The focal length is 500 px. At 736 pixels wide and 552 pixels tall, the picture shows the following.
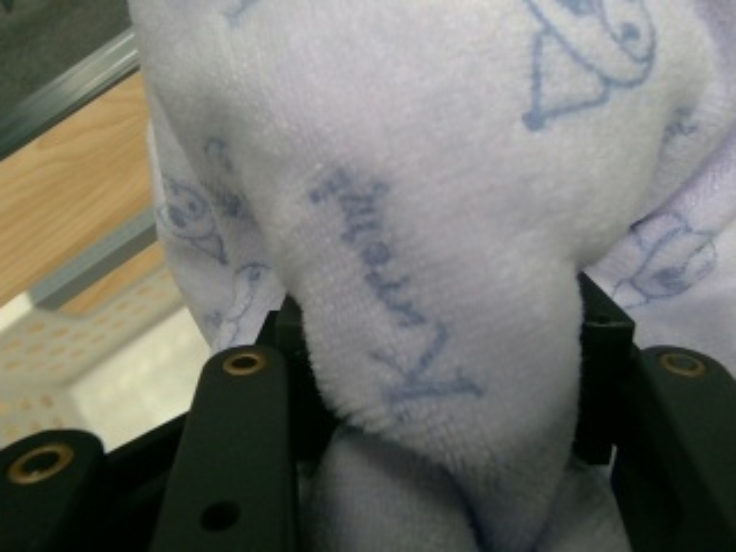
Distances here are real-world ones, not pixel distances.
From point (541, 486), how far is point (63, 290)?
0.251 metres

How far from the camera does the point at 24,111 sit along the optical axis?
1.185m

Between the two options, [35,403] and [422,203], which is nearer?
[422,203]

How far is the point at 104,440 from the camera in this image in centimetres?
31.0

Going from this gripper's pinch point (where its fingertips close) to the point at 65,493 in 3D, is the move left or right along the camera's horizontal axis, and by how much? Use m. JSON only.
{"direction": "left", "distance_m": 0.046}

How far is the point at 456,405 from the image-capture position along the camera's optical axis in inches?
2.54

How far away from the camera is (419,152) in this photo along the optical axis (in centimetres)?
6.2

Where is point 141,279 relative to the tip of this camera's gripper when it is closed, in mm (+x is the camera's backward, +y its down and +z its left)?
(-165, -6, 138)

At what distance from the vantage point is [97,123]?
13.88 inches

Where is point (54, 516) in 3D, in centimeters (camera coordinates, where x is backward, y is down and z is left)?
(-5.3, 2.5, 3.3)

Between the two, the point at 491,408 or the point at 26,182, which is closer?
the point at 491,408

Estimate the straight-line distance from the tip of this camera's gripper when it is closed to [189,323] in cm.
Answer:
23.8

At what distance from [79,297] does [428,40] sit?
11.08 inches

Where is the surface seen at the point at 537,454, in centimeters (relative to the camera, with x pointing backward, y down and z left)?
(-6.7, 2.4, -2.3)

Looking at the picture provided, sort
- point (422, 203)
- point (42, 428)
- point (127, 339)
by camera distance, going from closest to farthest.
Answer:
point (422, 203) < point (42, 428) < point (127, 339)

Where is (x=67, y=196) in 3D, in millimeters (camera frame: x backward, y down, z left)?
(-346, -54, 205)

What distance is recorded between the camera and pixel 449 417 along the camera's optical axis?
0.212 feet

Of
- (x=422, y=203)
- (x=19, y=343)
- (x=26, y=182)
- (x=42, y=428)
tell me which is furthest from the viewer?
(x=26, y=182)

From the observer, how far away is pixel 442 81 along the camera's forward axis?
0.062 meters

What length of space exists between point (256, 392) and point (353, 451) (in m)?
0.016

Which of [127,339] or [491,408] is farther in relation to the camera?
[127,339]

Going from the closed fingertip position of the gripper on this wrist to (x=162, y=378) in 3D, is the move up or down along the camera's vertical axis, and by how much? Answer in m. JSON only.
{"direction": "down", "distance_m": 0.056}

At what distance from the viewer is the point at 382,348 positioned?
0.216ft

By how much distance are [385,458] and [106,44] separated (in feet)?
4.652

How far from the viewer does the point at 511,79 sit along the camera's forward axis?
2.47 inches
